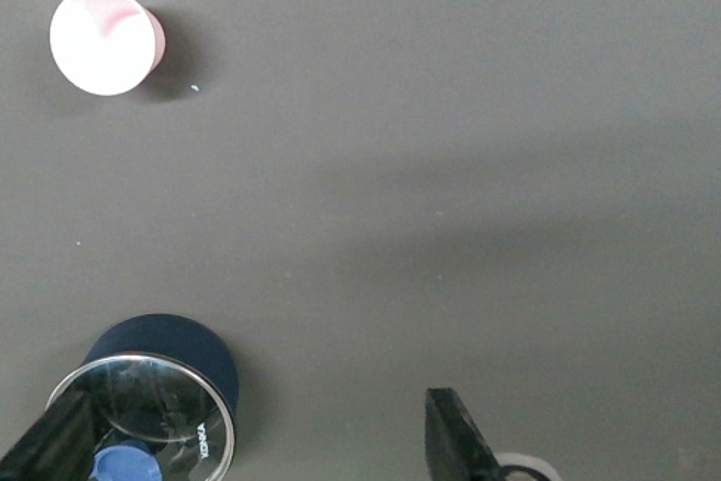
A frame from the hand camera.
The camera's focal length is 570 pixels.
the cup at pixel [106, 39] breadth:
7.7 centimetres.
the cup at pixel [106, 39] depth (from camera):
42.7 centimetres.
